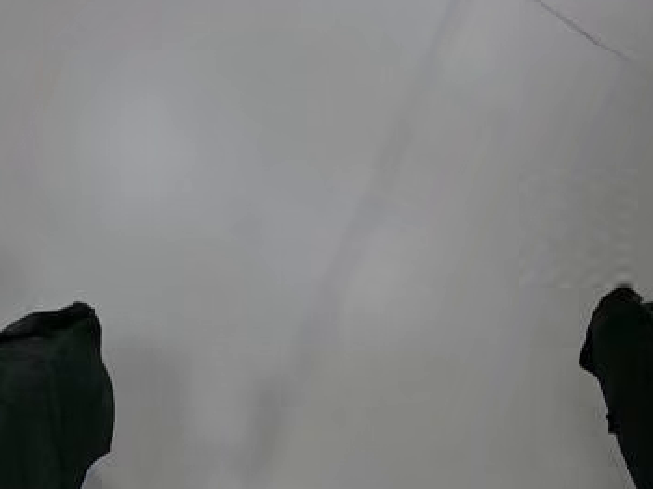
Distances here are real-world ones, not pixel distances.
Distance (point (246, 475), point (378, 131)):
0.222m.
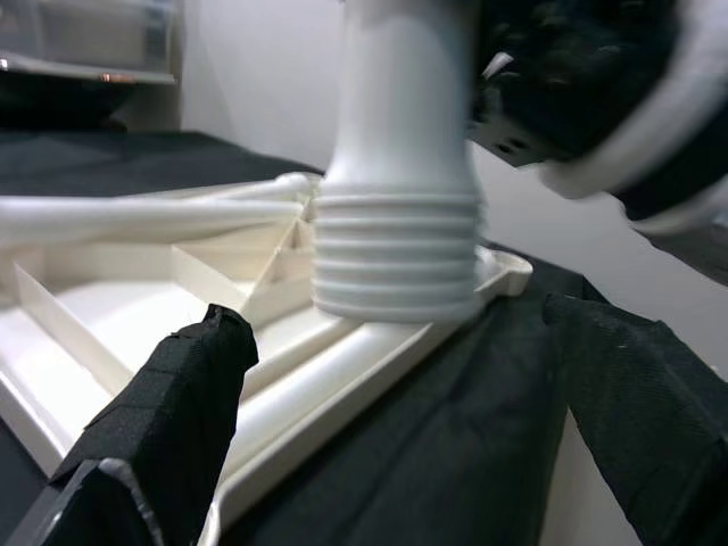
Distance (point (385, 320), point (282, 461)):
0.135m.
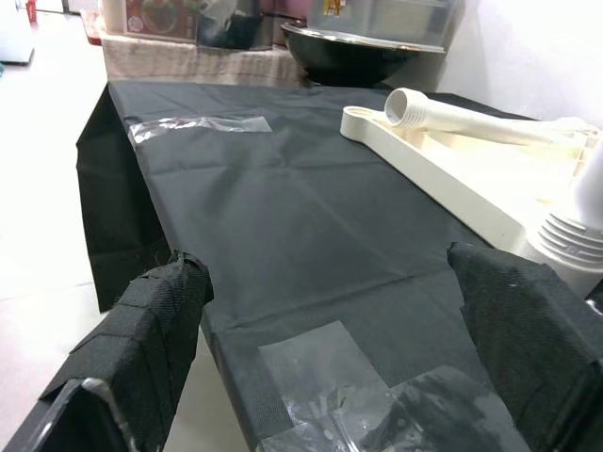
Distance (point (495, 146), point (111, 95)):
0.546m.
